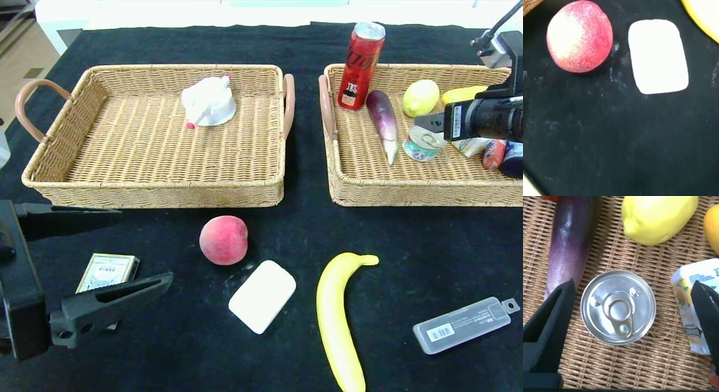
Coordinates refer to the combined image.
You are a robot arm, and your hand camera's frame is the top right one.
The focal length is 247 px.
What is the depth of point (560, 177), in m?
0.257
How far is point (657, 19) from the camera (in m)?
0.312
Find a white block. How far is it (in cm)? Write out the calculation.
Pixel: (659, 55)
Edge pixels: (652, 19), (663, 92)
Span in the image = √((663 - 652)² + (92 - 19)²) = 74 px
Actual span ≈ 8.8 cm
Depth = focal length · actual span / span in the image = 247 · 8.8 / 74 = 29.4 cm
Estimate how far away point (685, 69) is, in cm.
28.7
